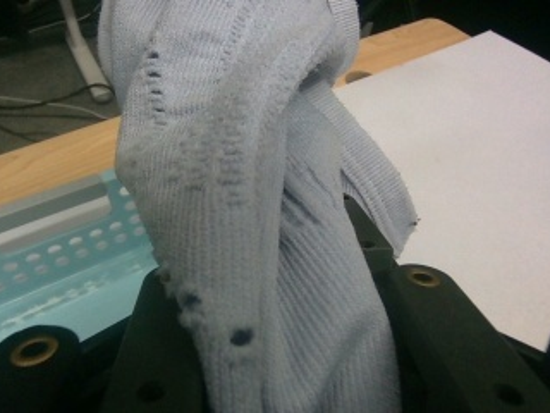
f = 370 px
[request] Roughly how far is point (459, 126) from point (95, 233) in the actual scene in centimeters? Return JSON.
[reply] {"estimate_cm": 41.2}
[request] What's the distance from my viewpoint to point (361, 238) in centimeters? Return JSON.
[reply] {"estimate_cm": 9.0}
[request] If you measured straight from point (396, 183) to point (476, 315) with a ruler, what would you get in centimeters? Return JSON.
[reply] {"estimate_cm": 6.3}
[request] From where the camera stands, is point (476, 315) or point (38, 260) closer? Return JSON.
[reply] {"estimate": "point (476, 315)"}
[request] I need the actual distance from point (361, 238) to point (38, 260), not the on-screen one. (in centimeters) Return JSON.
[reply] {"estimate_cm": 25.2}
